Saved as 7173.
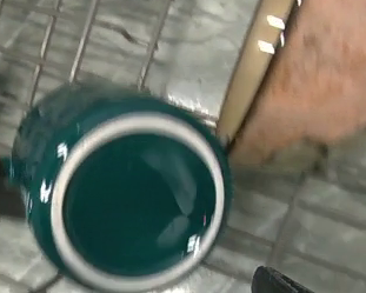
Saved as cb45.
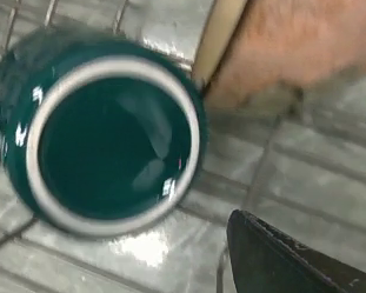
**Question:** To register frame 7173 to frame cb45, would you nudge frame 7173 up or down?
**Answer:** up

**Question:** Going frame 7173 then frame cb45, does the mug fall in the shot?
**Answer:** no

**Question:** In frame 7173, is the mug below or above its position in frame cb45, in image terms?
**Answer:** below

